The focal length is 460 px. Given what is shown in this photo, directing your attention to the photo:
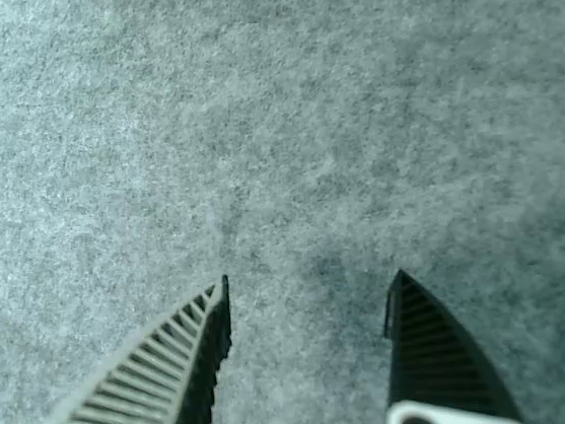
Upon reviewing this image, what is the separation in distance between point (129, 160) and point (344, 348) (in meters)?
0.112

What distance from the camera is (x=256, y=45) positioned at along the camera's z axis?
0.171 metres

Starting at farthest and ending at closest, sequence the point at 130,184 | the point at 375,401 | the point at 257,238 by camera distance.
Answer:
the point at 130,184 > the point at 257,238 > the point at 375,401

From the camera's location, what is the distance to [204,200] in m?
0.169

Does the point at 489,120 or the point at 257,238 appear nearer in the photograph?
the point at 489,120

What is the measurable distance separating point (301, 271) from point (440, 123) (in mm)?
63

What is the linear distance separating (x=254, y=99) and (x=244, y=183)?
31 millimetres

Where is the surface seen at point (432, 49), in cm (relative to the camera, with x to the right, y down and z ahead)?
(4.7, -5.1, 14.6)

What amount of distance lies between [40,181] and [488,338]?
0.189 meters

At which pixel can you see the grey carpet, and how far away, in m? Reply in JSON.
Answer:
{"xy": [371, 96], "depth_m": 0.151}

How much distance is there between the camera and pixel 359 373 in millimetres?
139

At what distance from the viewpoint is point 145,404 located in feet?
0.253

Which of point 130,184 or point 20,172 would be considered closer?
point 130,184

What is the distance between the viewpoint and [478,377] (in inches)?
3.18

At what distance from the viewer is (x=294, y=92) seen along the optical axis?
0.162 metres

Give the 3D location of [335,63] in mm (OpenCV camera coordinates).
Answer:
(18, -51, 157)

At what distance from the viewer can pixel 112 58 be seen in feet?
0.651

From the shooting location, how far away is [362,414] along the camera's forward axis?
0.137 metres
